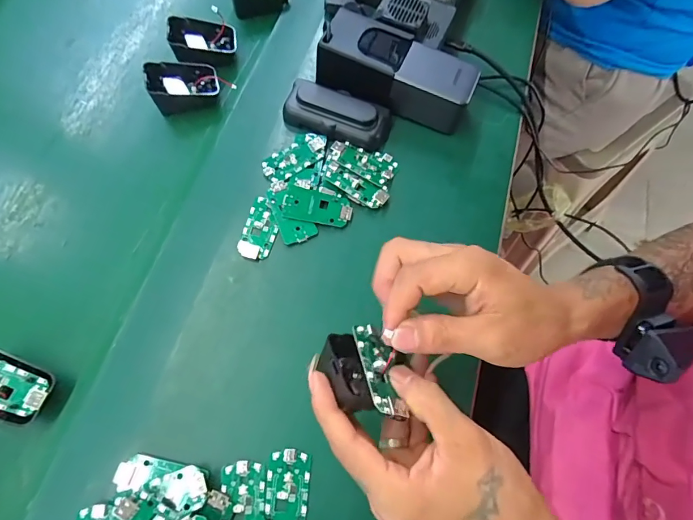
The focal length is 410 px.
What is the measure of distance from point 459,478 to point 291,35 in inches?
19.02

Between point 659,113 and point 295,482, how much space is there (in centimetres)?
88.2

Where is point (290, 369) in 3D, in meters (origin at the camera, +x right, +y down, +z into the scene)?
(-0.047, 0.092, 0.346)

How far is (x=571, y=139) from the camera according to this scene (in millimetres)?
681

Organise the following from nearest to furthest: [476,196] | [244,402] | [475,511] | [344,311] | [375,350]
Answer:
[475,511], [375,350], [244,402], [344,311], [476,196]

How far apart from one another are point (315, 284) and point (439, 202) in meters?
0.149

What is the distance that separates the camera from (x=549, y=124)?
0.655 m

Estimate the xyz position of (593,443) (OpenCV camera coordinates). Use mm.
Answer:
(223, 166, 373)

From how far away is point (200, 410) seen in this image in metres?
0.322

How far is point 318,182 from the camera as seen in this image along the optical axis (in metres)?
0.400

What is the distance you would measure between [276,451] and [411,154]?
301mm

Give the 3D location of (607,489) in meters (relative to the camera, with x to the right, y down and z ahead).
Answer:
(0.221, 0.194, 0.350)

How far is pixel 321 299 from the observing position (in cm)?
37.0

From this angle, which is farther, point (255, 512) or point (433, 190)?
point (433, 190)

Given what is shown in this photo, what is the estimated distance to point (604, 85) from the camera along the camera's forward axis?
1.946ft

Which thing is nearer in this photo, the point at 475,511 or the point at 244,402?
the point at 475,511

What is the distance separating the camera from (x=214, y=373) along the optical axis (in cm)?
33.5

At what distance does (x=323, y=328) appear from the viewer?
0.362 metres

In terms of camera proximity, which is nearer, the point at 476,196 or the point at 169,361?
the point at 169,361

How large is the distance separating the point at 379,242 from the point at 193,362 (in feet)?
0.632

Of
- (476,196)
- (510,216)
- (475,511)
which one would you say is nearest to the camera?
(475,511)

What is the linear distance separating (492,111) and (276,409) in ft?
1.236

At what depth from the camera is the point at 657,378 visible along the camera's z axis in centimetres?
27.4
